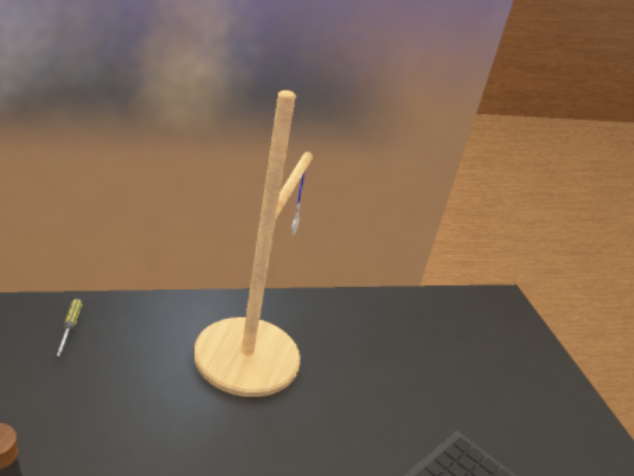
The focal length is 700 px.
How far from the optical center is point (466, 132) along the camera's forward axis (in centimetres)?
136.0

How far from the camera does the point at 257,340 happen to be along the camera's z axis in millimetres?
948

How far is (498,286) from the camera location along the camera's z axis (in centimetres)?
117.9

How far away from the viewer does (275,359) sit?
0.923 meters

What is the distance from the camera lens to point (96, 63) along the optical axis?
1.100m

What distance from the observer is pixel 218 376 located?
2.882 ft

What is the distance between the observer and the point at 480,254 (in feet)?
8.194
